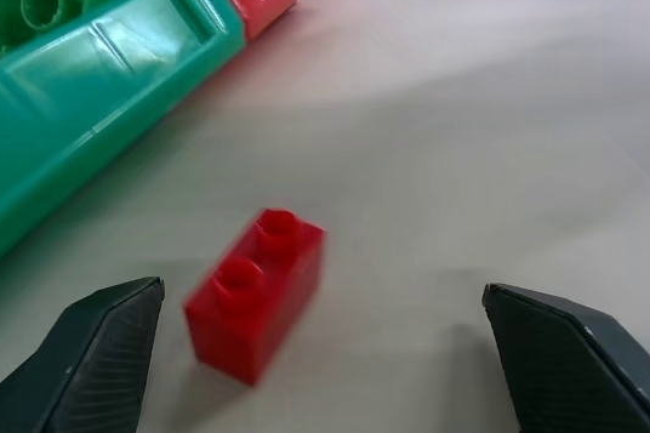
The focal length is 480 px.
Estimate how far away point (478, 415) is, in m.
0.103
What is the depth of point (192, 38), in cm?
14.7
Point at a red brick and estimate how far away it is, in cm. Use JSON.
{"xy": [254, 292], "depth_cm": 9.6}
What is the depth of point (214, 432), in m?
0.102
